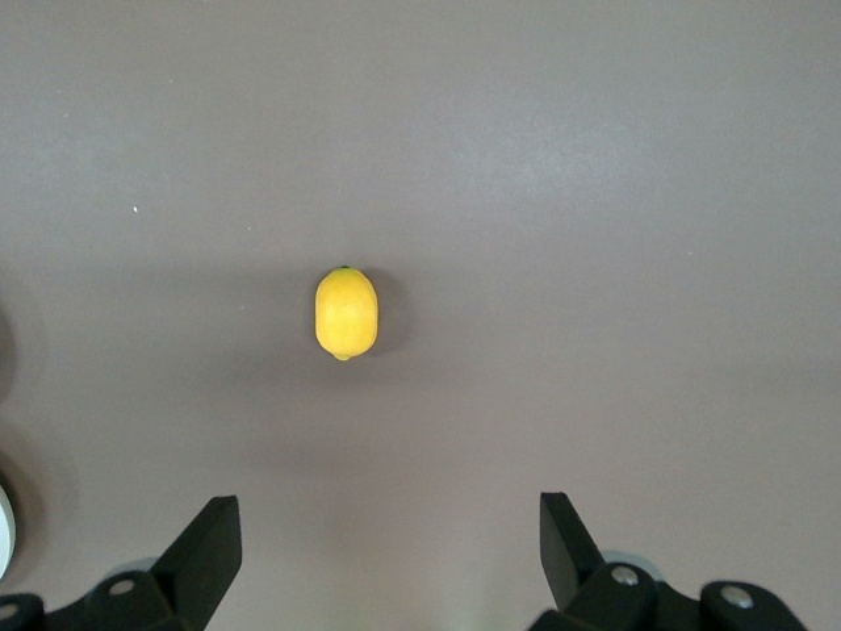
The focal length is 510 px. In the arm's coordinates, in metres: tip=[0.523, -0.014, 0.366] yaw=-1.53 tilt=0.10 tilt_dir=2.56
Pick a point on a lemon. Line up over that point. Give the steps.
Lemon: at (346, 296)
Going straight down, the gripper lands at: (429, 306)
Offset right in the image ≈ -0.074 m
Offset up in the image ≈ 0.019 m
Image right, in the arm's axes = (cos(yaw), sin(yaw)) = (cos(-1.53), sin(-1.53)) = (0.041, -0.999)
Image up, in the arm's axes = (-sin(yaw), cos(yaw)) = (0.999, 0.041)
Move = offset right × image right + offset up × image up = -0.074 × (0.041, -0.999) + 0.019 × (0.999, 0.041) = (0.016, 0.075) m
Target = tip + move = (0.523, -0.014) + (0.016, 0.075) = (0.539, 0.061) m
Length of the move = √(0.016² + 0.075²) = 0.077 m
Already lined up (within 0.02 m)? 0.077 ≥ 0.02, so no
